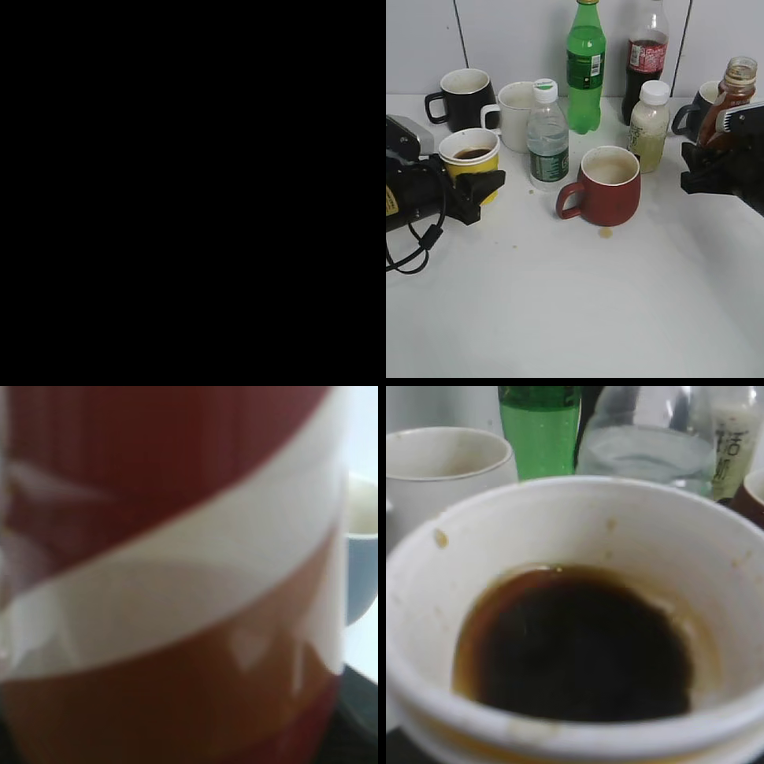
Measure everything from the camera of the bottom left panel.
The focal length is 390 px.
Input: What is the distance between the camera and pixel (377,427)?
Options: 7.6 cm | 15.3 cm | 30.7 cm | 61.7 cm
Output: 30.7 cm
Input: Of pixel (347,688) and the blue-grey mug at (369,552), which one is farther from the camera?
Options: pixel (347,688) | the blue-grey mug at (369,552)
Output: the blue-grey mug at (369,552)
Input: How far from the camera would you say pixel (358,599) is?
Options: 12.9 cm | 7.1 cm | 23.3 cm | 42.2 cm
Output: 23.3 cm
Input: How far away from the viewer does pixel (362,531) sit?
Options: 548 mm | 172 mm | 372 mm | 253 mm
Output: 253 mm
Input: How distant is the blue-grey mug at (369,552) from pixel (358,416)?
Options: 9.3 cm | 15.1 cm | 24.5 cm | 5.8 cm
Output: 15.1 cm
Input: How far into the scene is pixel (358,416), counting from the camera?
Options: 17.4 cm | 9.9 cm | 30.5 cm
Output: 30.5 cm
